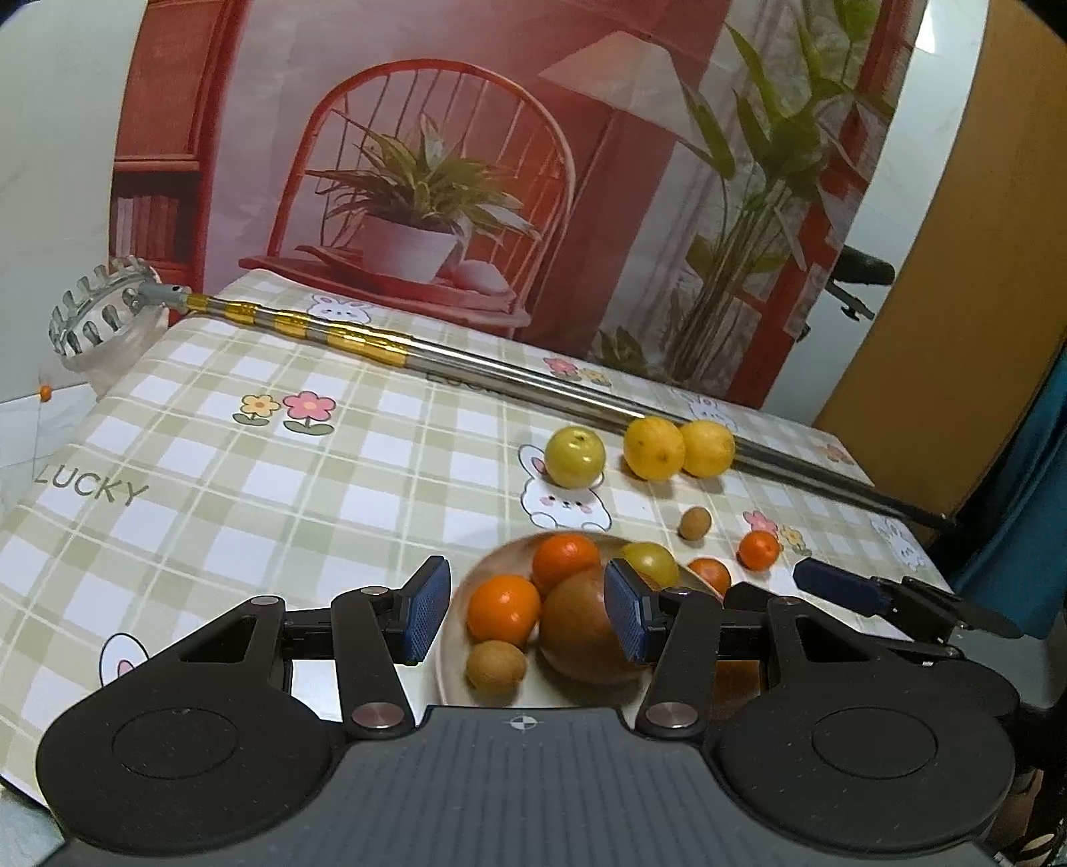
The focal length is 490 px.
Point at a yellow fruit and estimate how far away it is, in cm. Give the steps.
Position in the image: (653, 447)
Edge pixels: (654, 417), (654, 480)
Size in pixels = 480 − 417 = 63 px
Physical size ≈ 5.3 cm
Depth = focal length × physical size / size in pixels = 490 × 5.3 / 63 = 41.2 cm
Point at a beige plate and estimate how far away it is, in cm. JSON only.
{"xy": [542, 687], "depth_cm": 22.6}
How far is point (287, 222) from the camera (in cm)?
62.4
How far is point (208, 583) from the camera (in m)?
0.21
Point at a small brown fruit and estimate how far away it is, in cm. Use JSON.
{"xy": [694, 525], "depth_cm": 36.8}
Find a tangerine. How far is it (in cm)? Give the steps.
Position in the image: (505, 606)
Edge pixels: (468, 604), (539, 613)
Size in pixels = √((539 − 468)² + (613 − 604)²) = 72 px
Physical size ≈ 3.4 cm
Depth = focal length × physical size / size in pixels = 490 × 3.4 / 72 = 23.1 cm
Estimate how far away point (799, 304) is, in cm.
79.6
